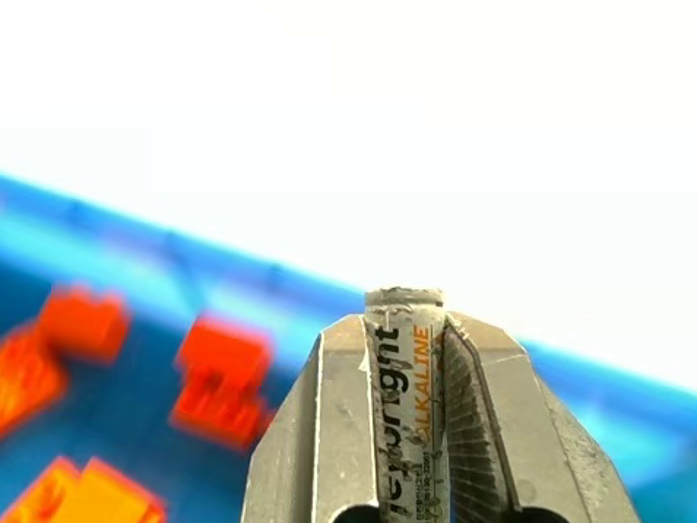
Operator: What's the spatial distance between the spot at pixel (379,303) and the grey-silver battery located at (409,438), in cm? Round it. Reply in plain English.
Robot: A string stretched from the spot at pixel (379,303) to the grey-silver battery located at (409,438) would measure 2 cm.
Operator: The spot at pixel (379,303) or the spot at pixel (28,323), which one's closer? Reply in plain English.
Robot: Of the spot at pixel (28,323) and the spot at pixel (379,303), the one in front from the camera's view is the spot at pixel (379,303).
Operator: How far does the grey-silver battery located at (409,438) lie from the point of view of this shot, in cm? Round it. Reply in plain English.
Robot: The depth of the grey-silver battery located at (409,438) is 9 cm.
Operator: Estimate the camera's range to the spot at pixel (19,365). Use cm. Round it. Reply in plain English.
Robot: In this image, the depth of the spot at pixel (19,365) is roughly 20 cm.
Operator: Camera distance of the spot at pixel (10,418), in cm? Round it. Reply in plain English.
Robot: The spot at pixel (10,418) is at a depth of 19 cm.
